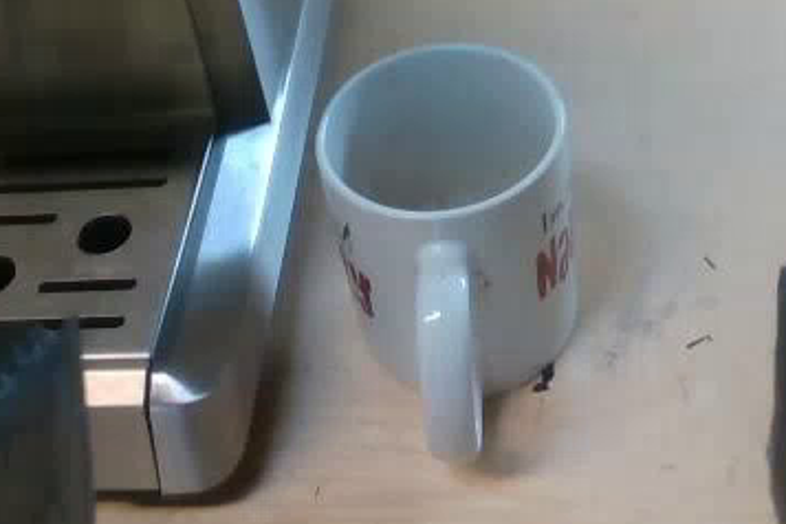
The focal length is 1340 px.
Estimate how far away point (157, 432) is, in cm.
42.6
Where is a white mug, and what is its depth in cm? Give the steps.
Position in the image: (445, 142)
Edge pixels: (419, 50), (504, 388)
Apparent span = sqrt((504 - 419)^2 + (388 - 50)^2) = 349 px
Real span: about 12.0 cm
Distance = focal length * real span / apparent span = 1340 * 12.0 / 349 = 46.1 cm
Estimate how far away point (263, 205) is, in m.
0.480
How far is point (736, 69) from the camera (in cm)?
57.7
